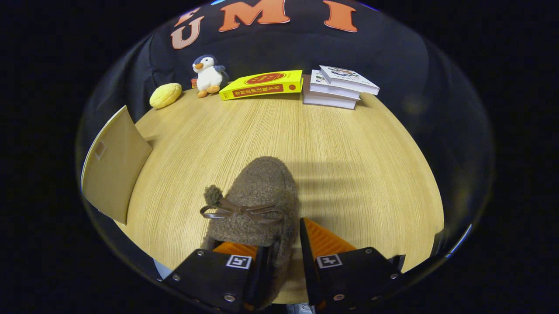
Measured from the camera, the closer of the fuzzy brown shoe at pixel 257,205 and the worktop at pixel 350,152 is the fuzzy brown shoe.
The distance between the lens and the surface at 244,149 is 26 cm.
How much farther the surface at 327,65 is than the surface at 319,223 from the camera: 33 cm.
Of the surface at 347,233 and the surface at 311,262, the one in front from the camera's view is the surface at 311,262.
